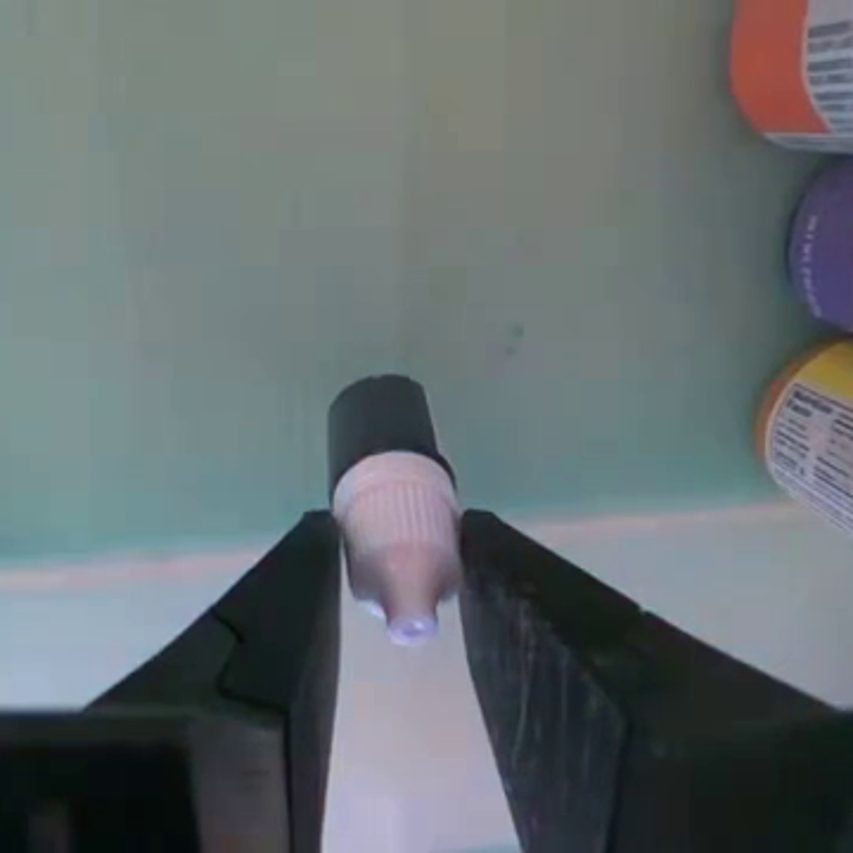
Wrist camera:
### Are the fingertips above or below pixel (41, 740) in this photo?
The fingertips appear above pixel (41, 740) in the photo.

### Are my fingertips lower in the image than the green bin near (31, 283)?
Yes.

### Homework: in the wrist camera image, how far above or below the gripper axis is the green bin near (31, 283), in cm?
3.2 centimeters up relative to the gripper axis.

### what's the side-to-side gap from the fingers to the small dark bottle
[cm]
For the small dark bottle: 0.1 centimeters to the left.

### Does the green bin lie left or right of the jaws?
left

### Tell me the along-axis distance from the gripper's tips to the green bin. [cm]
Roughly 3.7 centimeters.

